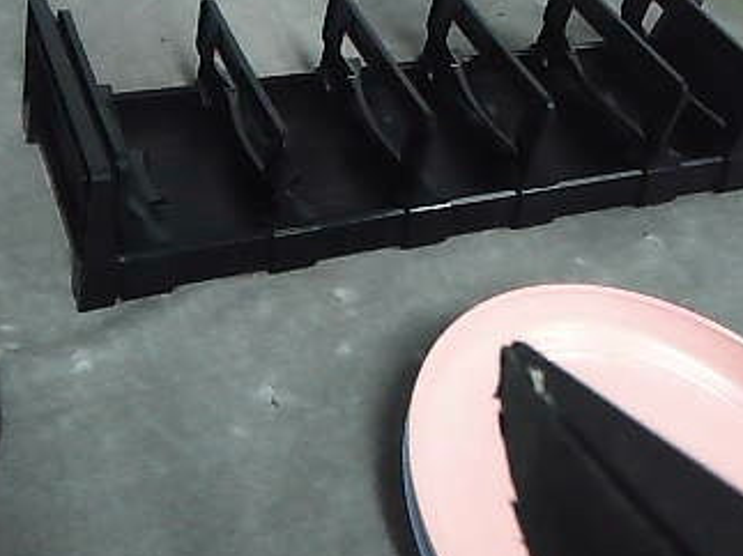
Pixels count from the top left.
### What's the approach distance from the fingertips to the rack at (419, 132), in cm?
32.6

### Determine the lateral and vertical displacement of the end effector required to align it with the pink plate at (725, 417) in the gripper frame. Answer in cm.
right by 20.0, down by 19.9

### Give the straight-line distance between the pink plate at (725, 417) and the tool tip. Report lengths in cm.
39.0

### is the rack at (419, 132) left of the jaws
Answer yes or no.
no

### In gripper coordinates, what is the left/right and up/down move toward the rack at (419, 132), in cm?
right by 7.3, down by 9.1

